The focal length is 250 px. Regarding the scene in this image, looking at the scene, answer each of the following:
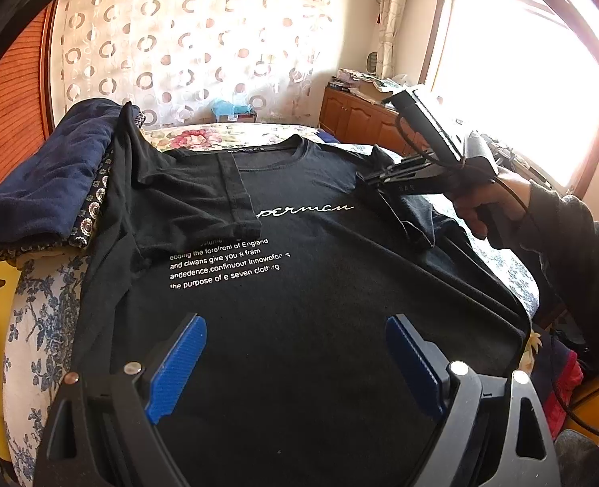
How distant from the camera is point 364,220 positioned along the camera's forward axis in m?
0.280

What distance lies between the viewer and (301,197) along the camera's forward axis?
0.962ft

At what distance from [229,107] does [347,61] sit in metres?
1.215

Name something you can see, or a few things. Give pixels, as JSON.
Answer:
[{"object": "bed", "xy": [39, 324]}]

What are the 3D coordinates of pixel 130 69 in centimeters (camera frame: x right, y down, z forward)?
(-123.9, -130.1, 114.5)

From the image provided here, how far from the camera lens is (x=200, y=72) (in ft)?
4.771

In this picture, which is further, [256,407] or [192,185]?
[192,185]

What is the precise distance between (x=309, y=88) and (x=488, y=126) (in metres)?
1.529

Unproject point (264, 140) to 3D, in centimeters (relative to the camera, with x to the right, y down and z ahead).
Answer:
(-17.5, -52.3, 116.4)

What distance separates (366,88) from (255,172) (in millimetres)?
1793

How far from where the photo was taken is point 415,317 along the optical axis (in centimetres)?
18.8

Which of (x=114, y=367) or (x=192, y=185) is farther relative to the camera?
(x=192, y=185)

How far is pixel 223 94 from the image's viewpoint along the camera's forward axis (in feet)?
5.462

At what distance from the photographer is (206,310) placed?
161 millimetres

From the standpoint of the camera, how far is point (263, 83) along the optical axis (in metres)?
1.728

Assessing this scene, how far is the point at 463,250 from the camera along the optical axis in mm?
267

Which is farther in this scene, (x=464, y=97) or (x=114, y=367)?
(x=464, y=97)

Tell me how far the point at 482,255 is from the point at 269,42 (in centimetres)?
208.8
